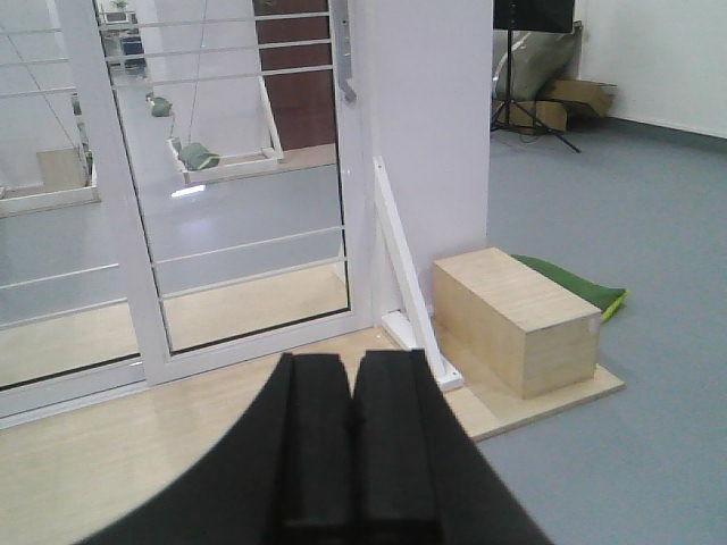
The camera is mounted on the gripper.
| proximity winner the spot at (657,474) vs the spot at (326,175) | the spot at (657,474) |
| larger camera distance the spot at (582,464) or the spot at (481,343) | the spot at (481,343) |
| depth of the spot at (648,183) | 10.2 ft |
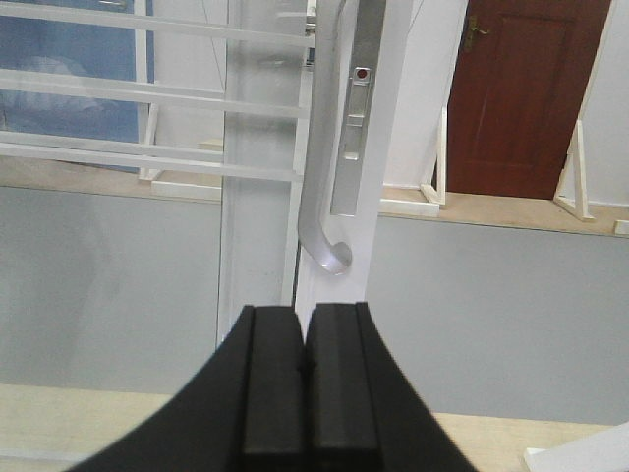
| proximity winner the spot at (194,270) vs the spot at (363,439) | the spot at (363,439) |
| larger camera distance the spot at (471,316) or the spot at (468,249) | the spot at (468,249) |
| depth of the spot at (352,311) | 0.3 ft |
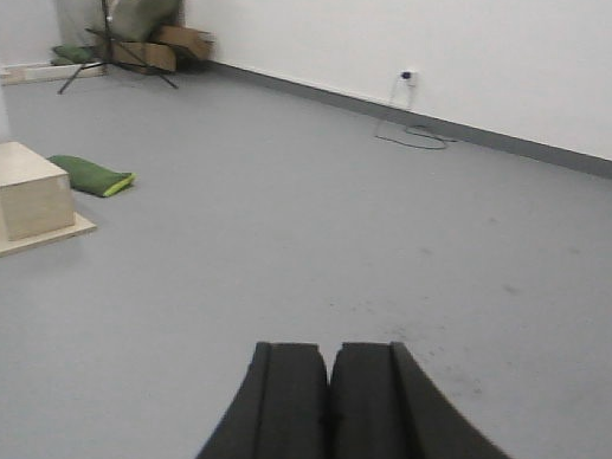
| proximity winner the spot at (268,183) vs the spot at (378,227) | the spot at (378,227) |
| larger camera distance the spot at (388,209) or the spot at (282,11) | the spot at (282,11) |
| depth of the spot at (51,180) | 7.0 ft |
